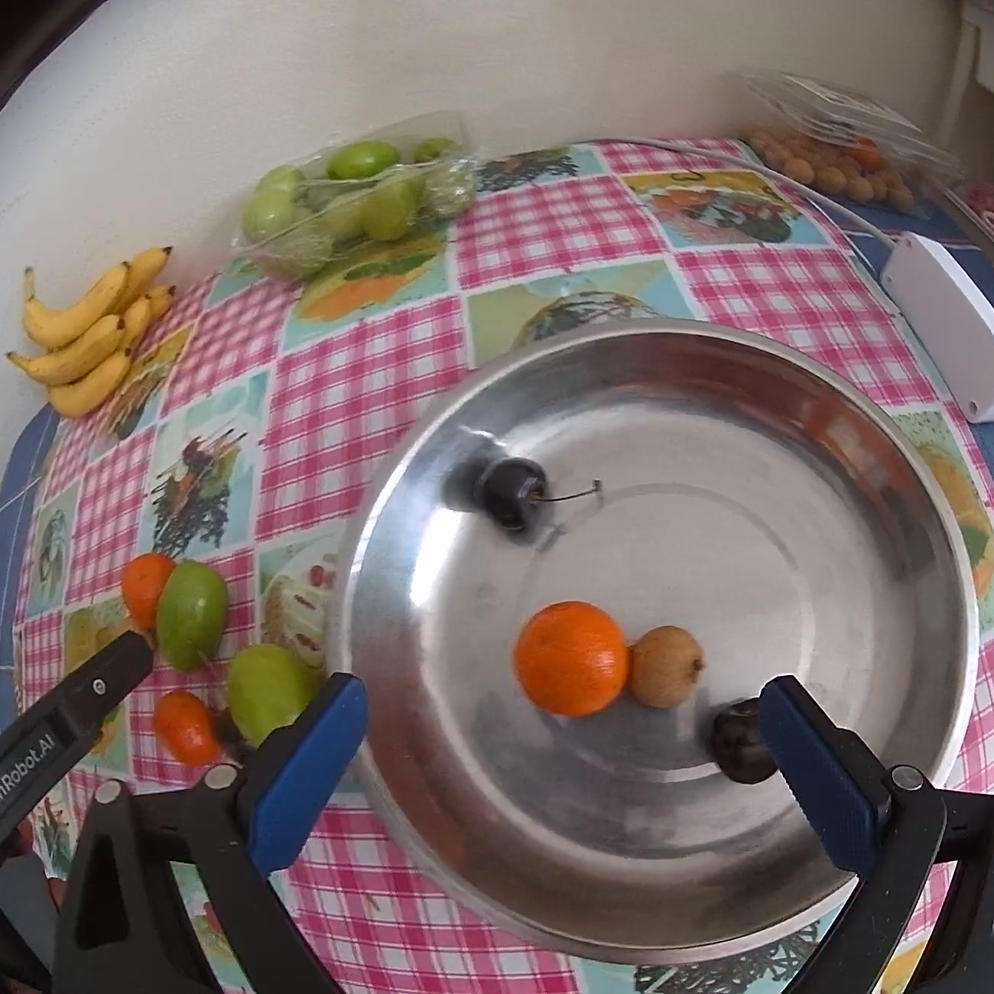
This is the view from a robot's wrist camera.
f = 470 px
[request] I need the width of the orange at 570,654. No need to be exact.
[reply] 35 mm.
[request] The round silver metal tray at 764,512 and the round brown fruit at 667,657: distance? No need to be exact.
[reply] 77 mm.
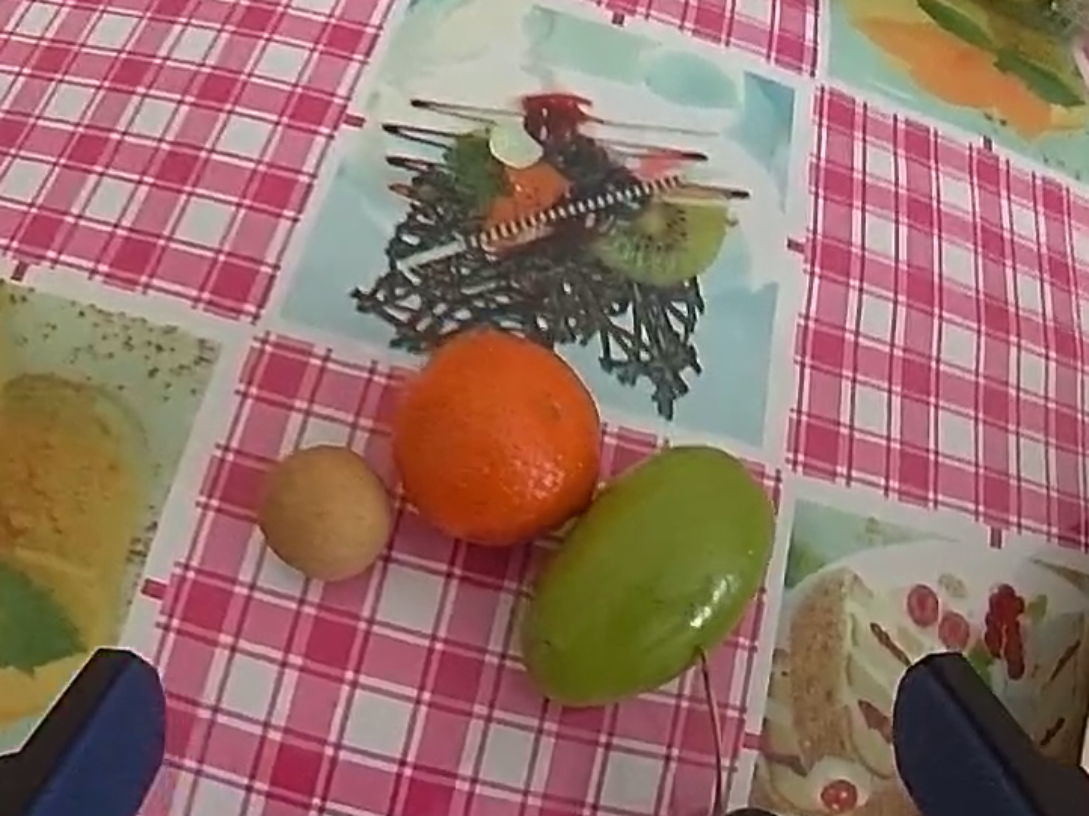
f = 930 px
[request] I need the width of the green plum at 649,581. No need to be exact.
[reply] 34 mm.
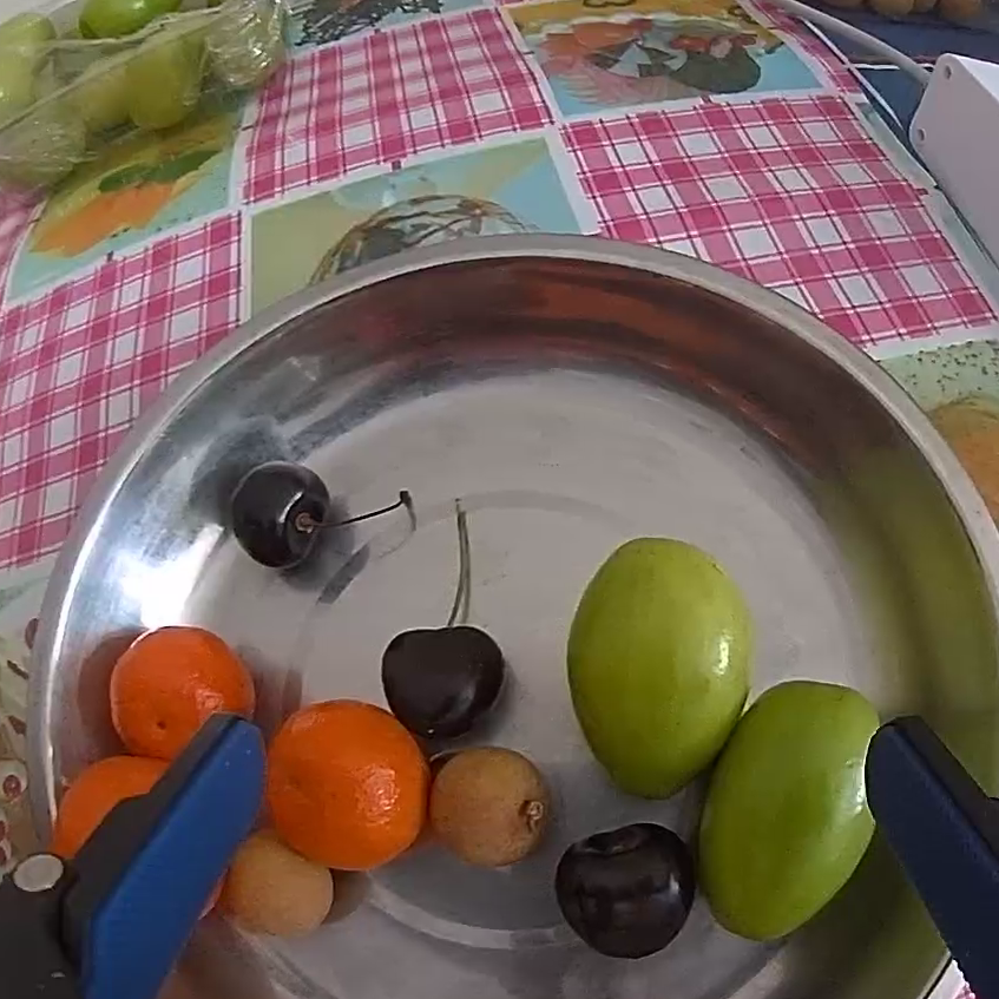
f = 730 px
[request] I need the width of the green fruit at 661,624. No need to be exact.
[reply] 36 mm.
